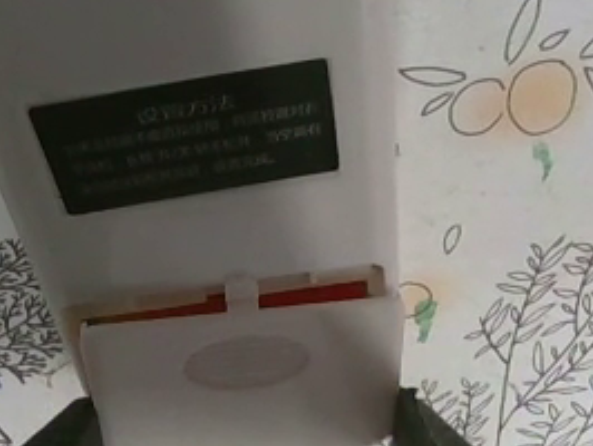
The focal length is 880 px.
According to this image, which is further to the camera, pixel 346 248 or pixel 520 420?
pixel 520 420

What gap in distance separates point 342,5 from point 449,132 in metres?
0.04

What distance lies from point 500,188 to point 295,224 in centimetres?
4.3

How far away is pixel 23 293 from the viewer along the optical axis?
14.7 centimetres

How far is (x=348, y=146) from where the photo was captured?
0.11 metres

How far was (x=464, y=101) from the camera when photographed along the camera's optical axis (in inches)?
5.37

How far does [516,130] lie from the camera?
14.1cm

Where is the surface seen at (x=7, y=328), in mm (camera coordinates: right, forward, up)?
(-51, 151, -19)

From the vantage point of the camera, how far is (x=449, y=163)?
14.3cm

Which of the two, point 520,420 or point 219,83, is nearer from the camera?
point 219,83

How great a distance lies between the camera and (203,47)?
0.10 metres

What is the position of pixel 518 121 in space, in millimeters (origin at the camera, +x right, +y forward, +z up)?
(34, 140, 16)

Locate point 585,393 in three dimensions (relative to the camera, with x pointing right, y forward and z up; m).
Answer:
(0.060, 0.181, -0.035)

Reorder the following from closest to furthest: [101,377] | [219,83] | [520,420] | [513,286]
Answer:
[219,83] → [101,377] → [513,286] → [520,420]

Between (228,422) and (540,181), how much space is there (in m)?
0.07

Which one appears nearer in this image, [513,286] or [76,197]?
[76,197]

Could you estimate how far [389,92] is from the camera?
0.376 feet

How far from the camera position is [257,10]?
0.332 feet

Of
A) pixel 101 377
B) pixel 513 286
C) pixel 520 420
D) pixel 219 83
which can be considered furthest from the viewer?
pixel 520 420

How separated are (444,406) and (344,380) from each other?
1.83 inches

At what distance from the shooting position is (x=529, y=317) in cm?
16.6

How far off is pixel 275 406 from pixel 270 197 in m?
0.04

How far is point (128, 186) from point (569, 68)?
6.9cm
